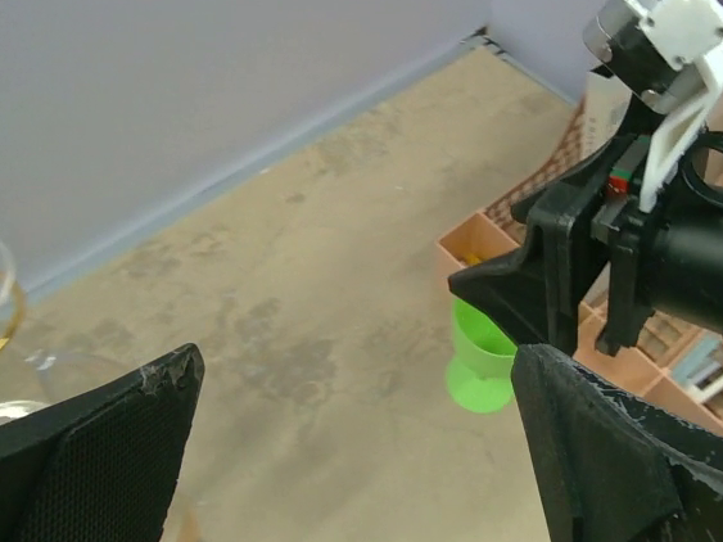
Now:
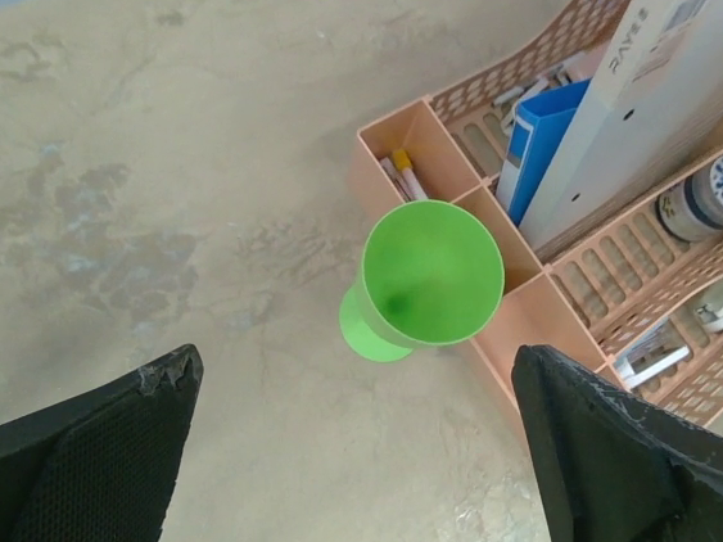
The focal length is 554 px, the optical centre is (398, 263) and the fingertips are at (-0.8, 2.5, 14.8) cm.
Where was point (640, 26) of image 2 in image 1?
[594, 127]
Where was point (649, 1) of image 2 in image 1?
[593, 113]
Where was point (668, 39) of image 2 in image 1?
[616, 130]
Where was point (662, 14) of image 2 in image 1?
[604, 117]
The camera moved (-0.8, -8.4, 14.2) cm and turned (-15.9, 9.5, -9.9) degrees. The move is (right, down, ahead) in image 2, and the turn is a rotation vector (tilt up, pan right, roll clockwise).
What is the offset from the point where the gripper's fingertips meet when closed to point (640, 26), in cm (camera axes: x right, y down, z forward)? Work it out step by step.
Same point in image 1: (594, 127)
Lens distortion: small
Without the rotation = (594, 127) rotated by (15.9, -9.5, 9.9) degrees = (545, -9)
Disparity in x = 545 - 640 = -95 px
Pixels from centre = 545 - 398 = 147 px
Depth = (focal length * move right - pixels from centre * move ahead) / disparity = (554 * (-0.8) - 147 * 14.2) / (-95) = (-443.2 - 2087.4) / (-95) = -2530.6 / (-95) = 26.6 cm
Right of the camera = (x - centre x) * depth / focal length = (640 - 398) * 26.6 / 554 = 11.6 cm
Down from the camera = (y - centre y) * depth / focal length = (26 - 263) * 26.6 / 554 = -11.4 cm
Offset = (right, down, depth) - fingertips = (11.6, -11.4, 26.6) - (-0.8, 2.5, 14.8) = (12.4, -13.9, 11.8) cm
Between the fingers? no
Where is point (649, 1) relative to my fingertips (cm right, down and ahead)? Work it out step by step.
Same point in image 1: (593, 113)
Lens distortion: small
Without the rotation = (593, 113) rotated by (15.9, -9.5, 9.9) degrees = (548, -25)
Disparity in x = 548 - 649 = -101 px
Pixels from centre = 548 - 398 = 150 px
Depth = (focal length * move right - pixels from centre * move ahead) / disparity = (554 * (-0.8) - 150 * 14.2) / (-101) = (-443.2 - 2130) / (-101) = -2573.2 / (-101) = 25.5 cm
Right of the camera = (x - centre x) * depth / focal length = (649 - 398) * 25.5 / 554 = 11.6 cm
Down from the camera = (y - centre y) * depth / focal length = (1 - 263) * 25.5 / 554 = -12.1 cm
Offset = (right, down, depth) - fingertips = (11.6, -12.1, 25.5) - (-0.8, 2.5, 14.8) = (12.4, -14.6, 10.7) cm
Between the fingers? no
